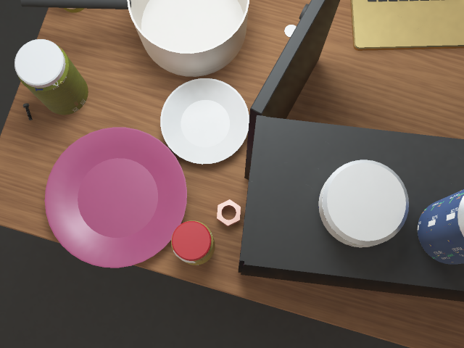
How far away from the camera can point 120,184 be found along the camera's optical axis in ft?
3.40

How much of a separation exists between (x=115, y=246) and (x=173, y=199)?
0.412 ft

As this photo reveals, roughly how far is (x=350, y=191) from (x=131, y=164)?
540 millimetres

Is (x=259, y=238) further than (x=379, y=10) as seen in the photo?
No

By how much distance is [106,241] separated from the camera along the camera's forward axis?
1.02m

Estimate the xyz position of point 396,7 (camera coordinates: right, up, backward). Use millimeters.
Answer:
(296, 300, -1089)

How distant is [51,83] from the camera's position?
3.038ft

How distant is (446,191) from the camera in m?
0.62

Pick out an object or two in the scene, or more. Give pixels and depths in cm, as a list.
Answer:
- can (363,204): 58.8 cm

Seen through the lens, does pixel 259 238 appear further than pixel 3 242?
No

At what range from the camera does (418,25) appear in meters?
1.08

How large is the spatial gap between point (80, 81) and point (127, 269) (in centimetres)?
84.7

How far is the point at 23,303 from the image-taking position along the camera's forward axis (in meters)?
1.72

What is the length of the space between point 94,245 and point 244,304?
797mm

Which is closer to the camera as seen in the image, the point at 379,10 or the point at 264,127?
the point at 264,127

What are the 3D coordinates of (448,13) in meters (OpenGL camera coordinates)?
(0.390, 0.289, -1.086)

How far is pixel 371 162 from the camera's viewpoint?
0.60 metres

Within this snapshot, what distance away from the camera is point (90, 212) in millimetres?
1029
